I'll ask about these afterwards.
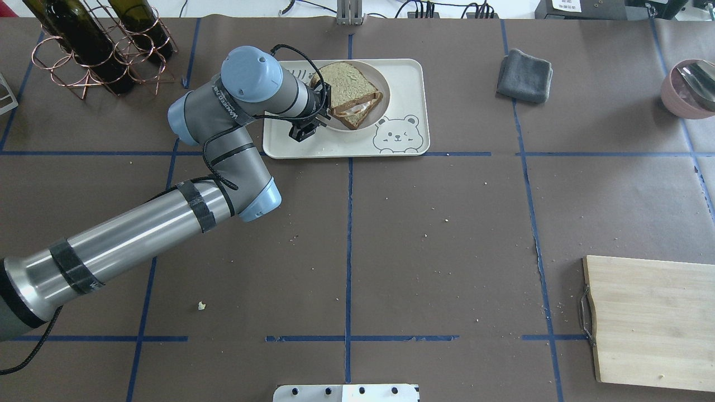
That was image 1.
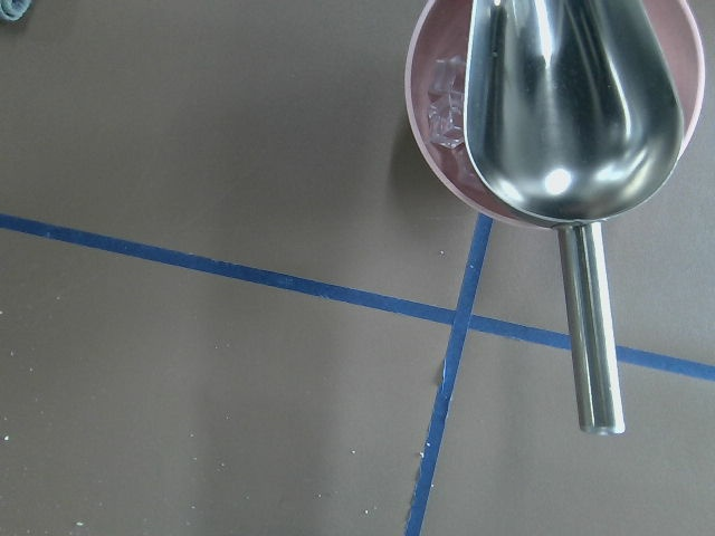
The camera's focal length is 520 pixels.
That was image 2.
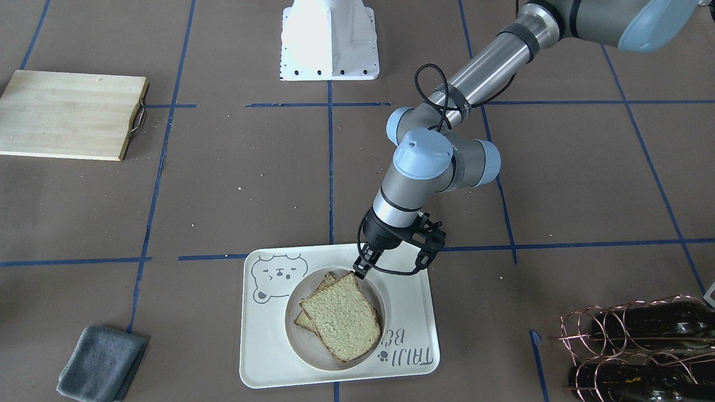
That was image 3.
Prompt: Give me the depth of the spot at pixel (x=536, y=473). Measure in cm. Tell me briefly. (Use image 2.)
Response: Maybe 34.6 cm.

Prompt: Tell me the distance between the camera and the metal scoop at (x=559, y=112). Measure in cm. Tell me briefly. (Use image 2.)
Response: About 25.2 cm from the camera.

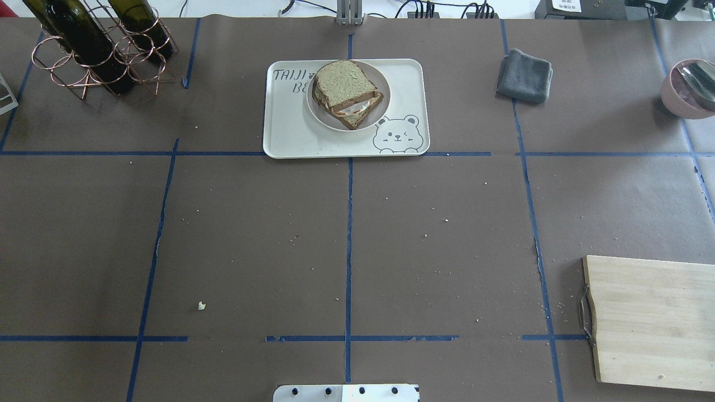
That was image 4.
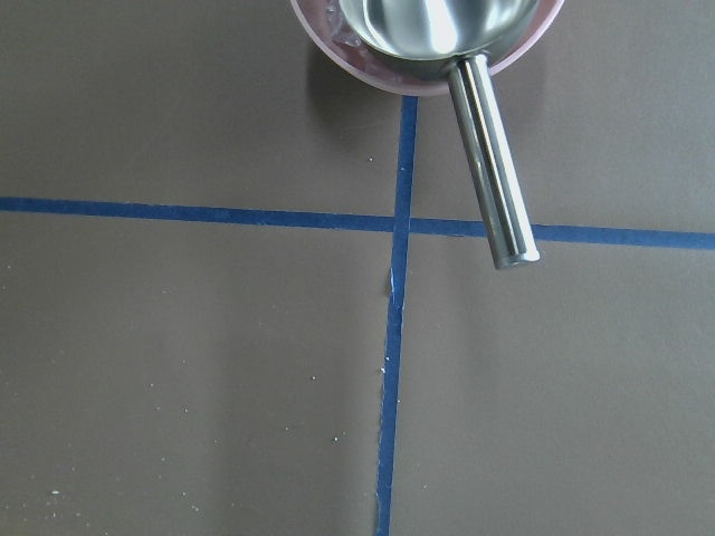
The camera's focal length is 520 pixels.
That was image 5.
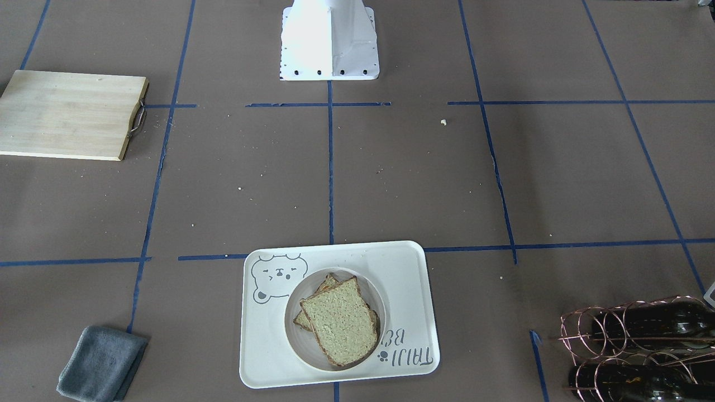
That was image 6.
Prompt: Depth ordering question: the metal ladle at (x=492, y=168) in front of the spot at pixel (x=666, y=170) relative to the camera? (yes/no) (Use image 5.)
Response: yes

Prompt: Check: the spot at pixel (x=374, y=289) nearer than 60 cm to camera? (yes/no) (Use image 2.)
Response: yes

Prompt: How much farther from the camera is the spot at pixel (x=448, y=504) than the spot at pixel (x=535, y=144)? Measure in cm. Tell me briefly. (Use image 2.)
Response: Estimated 9.9 cm.

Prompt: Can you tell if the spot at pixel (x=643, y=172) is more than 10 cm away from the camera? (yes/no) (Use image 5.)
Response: yes

